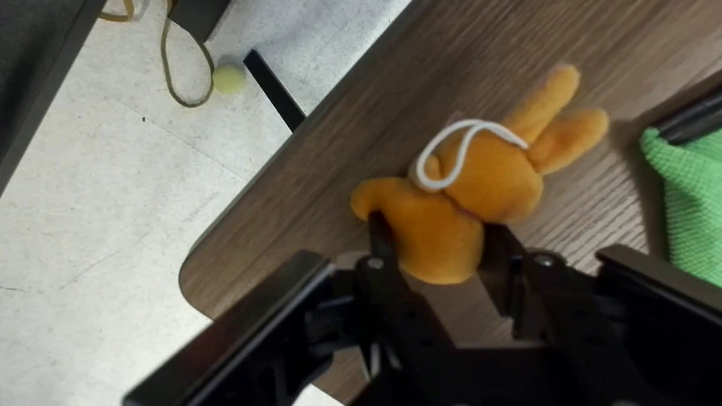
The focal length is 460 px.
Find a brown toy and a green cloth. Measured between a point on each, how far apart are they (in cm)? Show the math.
Brown toy: at (437, 205), depth ≈ 15.3 cm
Green cloth: at (709, 168), depth ≈ 16.1 cm
Offset across the image ≈ 9.8 cm
Depth offset = 16.1 − 15.3 = 0.8 cm
Distance = √(offset across the image² + depth offset²) = √(9.8² + 0.8²) = 9.8 cm
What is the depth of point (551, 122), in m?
0.157
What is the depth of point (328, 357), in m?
0.121
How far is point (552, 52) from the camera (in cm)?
16.9
